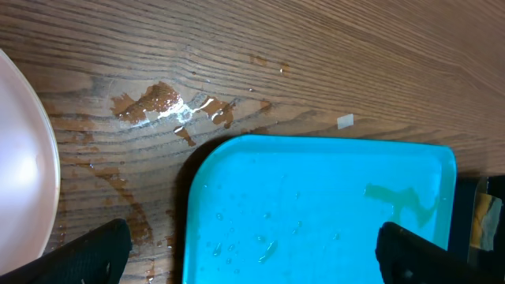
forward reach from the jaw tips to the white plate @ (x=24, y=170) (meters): 0.041
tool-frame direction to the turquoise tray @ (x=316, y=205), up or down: down
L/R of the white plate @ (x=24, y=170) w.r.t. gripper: left
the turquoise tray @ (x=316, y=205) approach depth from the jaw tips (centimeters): 13.3
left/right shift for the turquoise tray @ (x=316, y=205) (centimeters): right: 6.4
